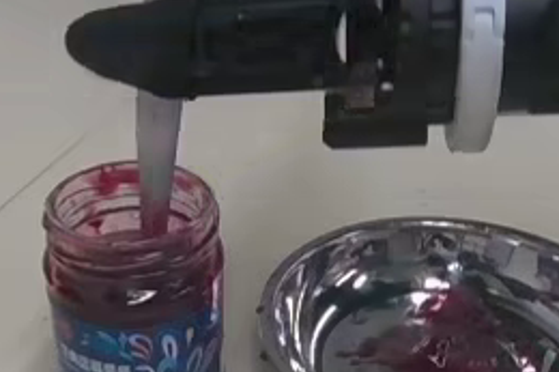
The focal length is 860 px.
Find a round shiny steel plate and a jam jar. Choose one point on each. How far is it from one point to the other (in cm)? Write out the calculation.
Round shiny steel plate: pixel (413, 330), depth ≈ 32.4 cm
Jam jar: pixel (132, 293), depth ≈ 24.4 cm
Offset in the image plane ≈ 10.3 cm
Depth offset = 32.4 − 24.4 = 8.0 cm
Total distance = √(offset in the image plane² + depth offset²) = √(10.3² + 8.0²) = 13.0 cm
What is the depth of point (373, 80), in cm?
20.8
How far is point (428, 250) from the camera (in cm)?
34.1
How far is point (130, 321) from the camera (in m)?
0.248
